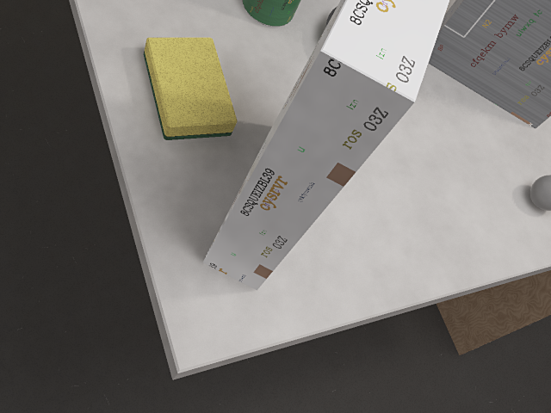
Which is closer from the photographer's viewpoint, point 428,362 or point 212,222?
point 212,222

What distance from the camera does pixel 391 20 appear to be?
0.354m

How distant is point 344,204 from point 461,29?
274 mm

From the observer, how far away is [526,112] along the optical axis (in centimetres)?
79.6

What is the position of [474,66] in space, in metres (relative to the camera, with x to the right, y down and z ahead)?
(0.251, -0.176, 0.777)

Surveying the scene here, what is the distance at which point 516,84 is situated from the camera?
771 mm

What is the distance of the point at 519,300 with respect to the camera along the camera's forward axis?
4.851 ft

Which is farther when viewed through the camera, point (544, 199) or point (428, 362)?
point (428, 362)

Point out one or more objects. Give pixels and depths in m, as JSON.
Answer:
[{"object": "sponge", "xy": [188, 88], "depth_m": 0.631}]

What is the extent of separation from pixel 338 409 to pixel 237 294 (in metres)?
1.067

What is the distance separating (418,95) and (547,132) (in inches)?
7.52

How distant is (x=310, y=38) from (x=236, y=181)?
23.7 centimetres

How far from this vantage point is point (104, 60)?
646 millimetres

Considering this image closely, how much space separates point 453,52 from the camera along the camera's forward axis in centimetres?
77.4

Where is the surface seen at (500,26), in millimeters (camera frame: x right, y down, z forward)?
(263, -211, 722)

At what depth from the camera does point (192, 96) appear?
2.057 ft

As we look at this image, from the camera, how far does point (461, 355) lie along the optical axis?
171.3 cm

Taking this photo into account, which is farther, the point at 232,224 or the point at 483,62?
the point at 483,62
